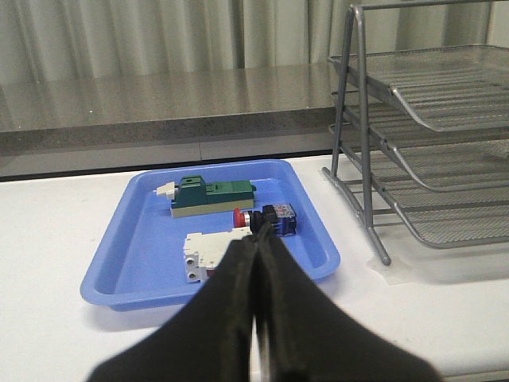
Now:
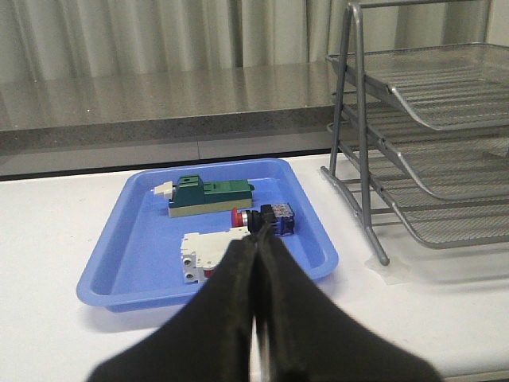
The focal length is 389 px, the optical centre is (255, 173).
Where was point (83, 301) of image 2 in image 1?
[87, 300]
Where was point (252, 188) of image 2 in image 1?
[254, 188]
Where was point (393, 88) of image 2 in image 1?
[394, 90]
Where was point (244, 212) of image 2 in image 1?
[246, 213]
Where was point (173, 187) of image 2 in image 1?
[176, 188]
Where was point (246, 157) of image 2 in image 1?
[247, 157]
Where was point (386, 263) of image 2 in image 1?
[388, 263]
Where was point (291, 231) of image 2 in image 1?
[293, 232]
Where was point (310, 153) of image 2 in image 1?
[312, 154]
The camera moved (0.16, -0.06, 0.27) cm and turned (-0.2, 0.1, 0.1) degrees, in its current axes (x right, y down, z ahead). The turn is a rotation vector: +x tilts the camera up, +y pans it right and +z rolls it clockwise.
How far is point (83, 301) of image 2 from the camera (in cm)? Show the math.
In image 1: (87, 300)
Lens distortion: small
Corrected for the turn = (87, 300) rotated by (0.2, -0.1, -0.1) degrees = (87, 299)
Disparity in x = 87 - 83 = 4 px, too small to triangulate
Depth ≈ 36.0 cm
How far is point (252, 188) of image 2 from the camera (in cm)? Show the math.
In image 1: (254, 188)
Lens distortion: small
Corrected for the turn = (254, 188) rotated by (0.2, -0.1, -0.1) degrees = (253, 187)
Disparity in x = 253 - 252 = 1 px, too small to triangulate
Depth ≈ 57.4 cm
